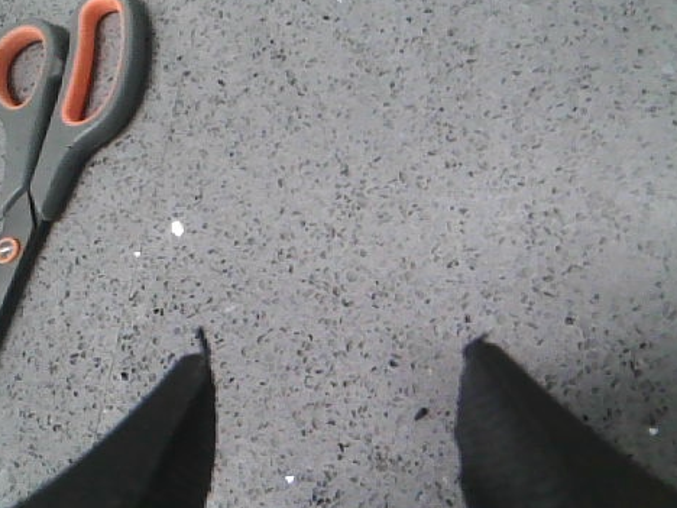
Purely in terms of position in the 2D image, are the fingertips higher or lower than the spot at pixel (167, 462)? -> higher
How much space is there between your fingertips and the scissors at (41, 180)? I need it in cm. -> 21.0 cm
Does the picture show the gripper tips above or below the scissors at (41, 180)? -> below
